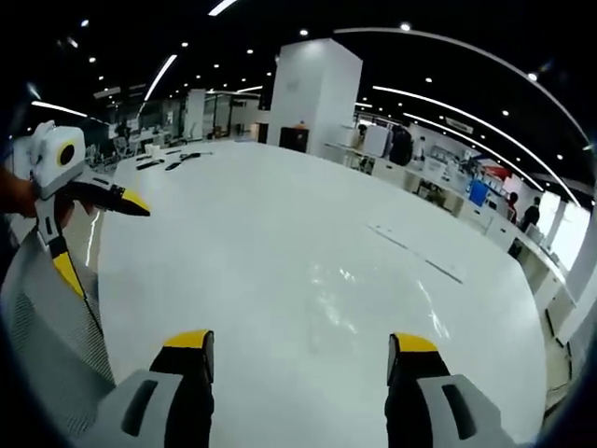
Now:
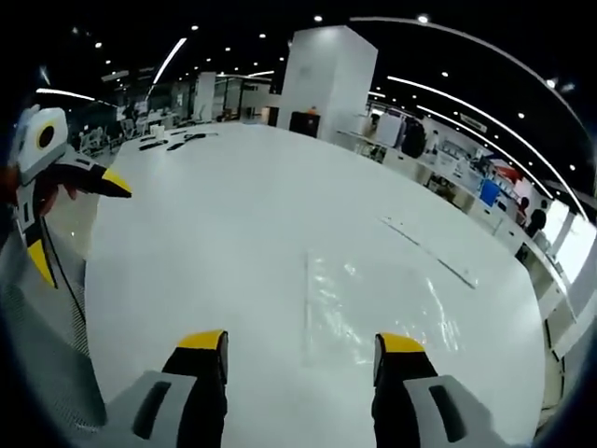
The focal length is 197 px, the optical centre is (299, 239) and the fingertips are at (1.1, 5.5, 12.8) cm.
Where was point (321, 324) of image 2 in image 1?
[322, 323]
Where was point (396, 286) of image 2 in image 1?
[388, 286]
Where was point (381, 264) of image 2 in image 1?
[373, 268]
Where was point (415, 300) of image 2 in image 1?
[409, 300]
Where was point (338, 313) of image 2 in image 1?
[337, 314]
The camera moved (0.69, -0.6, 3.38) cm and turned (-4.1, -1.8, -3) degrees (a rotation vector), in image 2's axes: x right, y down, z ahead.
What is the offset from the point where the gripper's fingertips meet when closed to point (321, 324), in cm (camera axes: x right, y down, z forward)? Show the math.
Match in image 1: (322, 323)
Lens distortion: small
Without the rotation = (322, 323) rotated by (4.1, 1.8, 3) degrees = (324, 308)
Shift in y = 308 - 324 = -16 px
Pixels from centre = 308 - 239 = 69 px
Depth = (focal length × move down - pixels from centre × move ahead) / shift = (197 × (-0.6) - 69 × 3.38) / (-16) = (-118.2 - 233.22) / (-16) = -351.42 / (-16) = 22.0 cm
Right of the camera ≈ 2.6 cm
Down from the camera ≈ 10.1 cm
Offset = (right, down, depth) - fingertips = (2.6, 10.1, 22.0) - (1.1, 5.5, 12.8) = (1.5, 4.6, 9.2) cm
If I closed now, would that point be between the fingertips? no
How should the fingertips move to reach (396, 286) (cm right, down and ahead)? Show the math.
Match in image 1: (388, 286)
Lens distortion: too large to triangulate
Estimated depth ≈ 28.0 cm
Right of the camera ≈ 15.5 cm
Down from the camera ≈ 7.4 cm
Offset = (right, down, depth) - fingertips = (15.5, 7.4, 28.0) - (1.1, 5.5, 12.8) = (14.4, 1.9, 15.2) cm
If I closed now, would that point be between the fingertips? no
